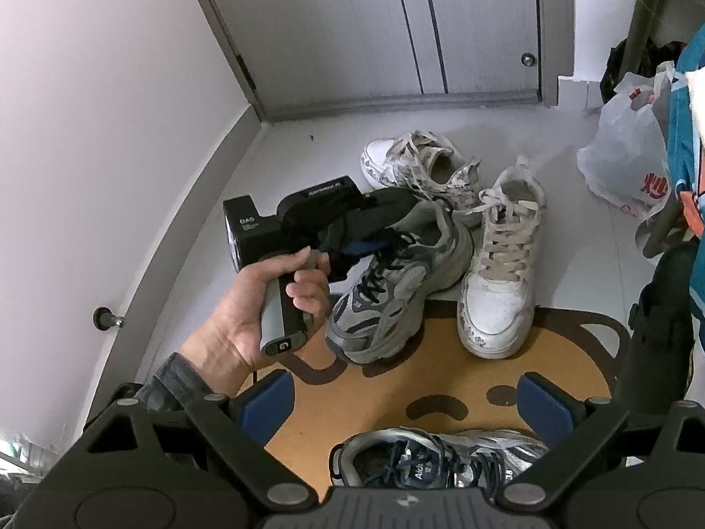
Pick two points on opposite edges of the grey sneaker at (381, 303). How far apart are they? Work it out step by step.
True size ≈ 23.2 cm
Endpoints: (339, 355), (452, 218)
Apparent size = √((452 - 339)² + (355 - 218)²) = 178 px
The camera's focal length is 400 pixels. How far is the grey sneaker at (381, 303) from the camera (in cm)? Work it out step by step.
Depth = focal length · true size / apparent size = 400 · 23.2 / 178 = 52.1 cm
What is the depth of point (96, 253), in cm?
54.7
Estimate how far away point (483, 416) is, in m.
0.482
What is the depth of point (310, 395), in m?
0.542
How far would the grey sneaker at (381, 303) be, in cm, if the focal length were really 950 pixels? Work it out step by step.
Depth = focal length · true size / apparent size = 950 · 23.2 / 178 = 123.8 cm
